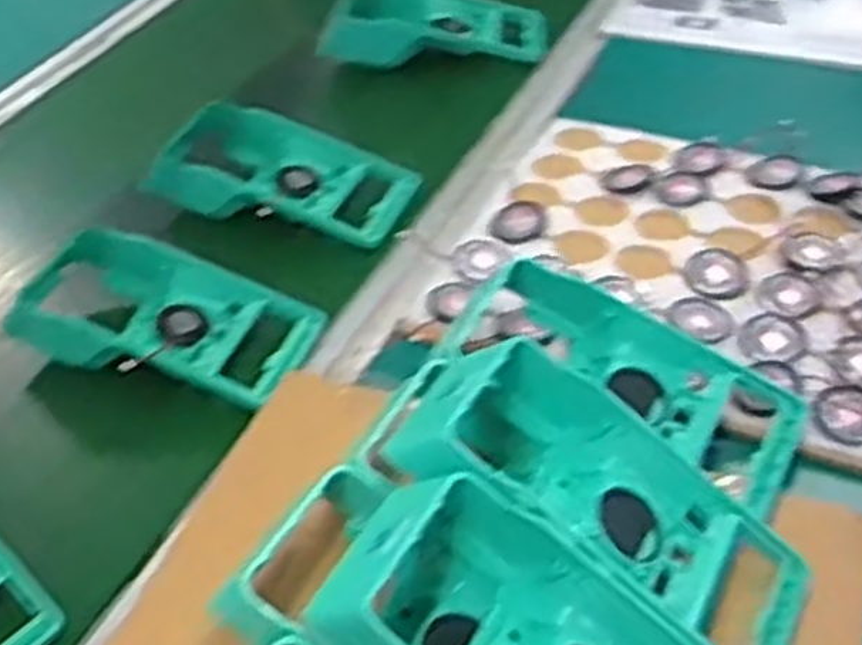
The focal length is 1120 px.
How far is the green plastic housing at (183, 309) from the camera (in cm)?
68.8
